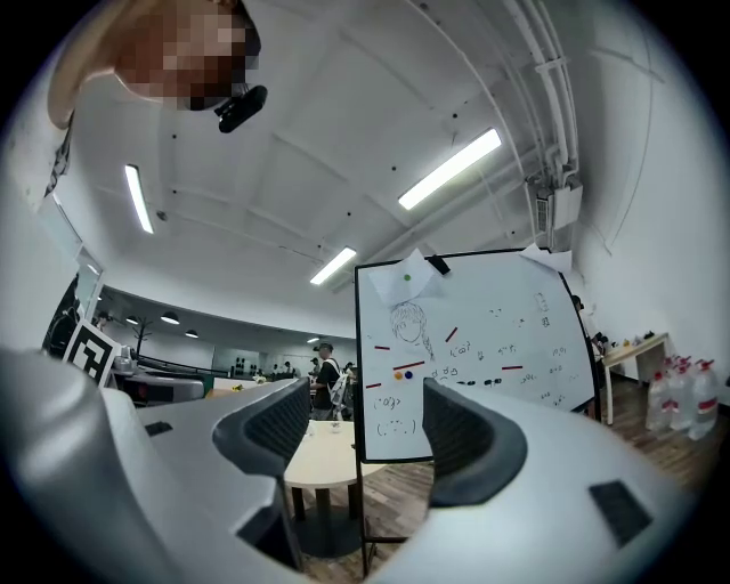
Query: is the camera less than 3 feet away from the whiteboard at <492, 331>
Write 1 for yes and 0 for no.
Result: 1
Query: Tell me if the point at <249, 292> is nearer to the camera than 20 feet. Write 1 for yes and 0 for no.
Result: 1
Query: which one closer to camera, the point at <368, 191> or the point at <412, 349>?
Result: The point at <412, 349>.
